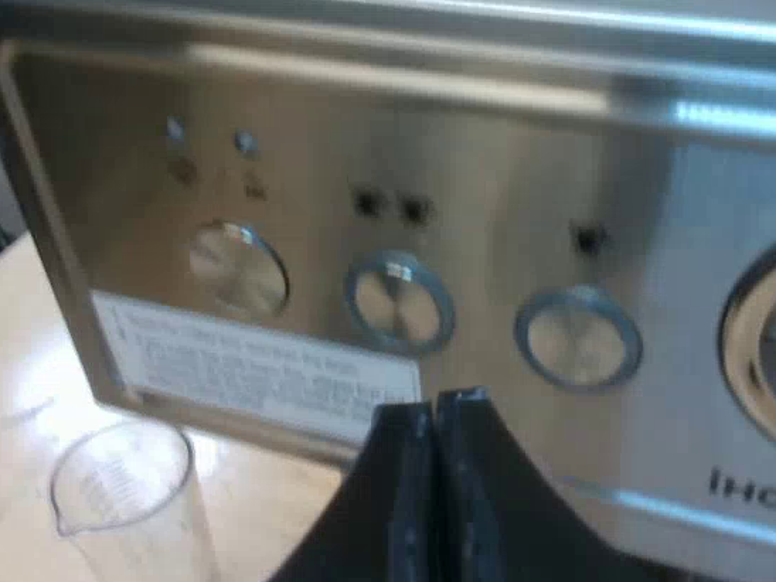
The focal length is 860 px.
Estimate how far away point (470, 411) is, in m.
0.108
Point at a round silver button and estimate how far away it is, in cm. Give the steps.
Pixel: (238, 269)
Opposite edges: (199, 229), (279, 309)
Apparent span = √((279 - 199)² + (309 - 229)²) = 113 px
Real span ≈ 2.0 cm
Depth = focal length · real span / apparent span = 860 · 2.0 / 113 = 15.2 cm
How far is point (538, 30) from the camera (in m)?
0.111
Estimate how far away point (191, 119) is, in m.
0.137
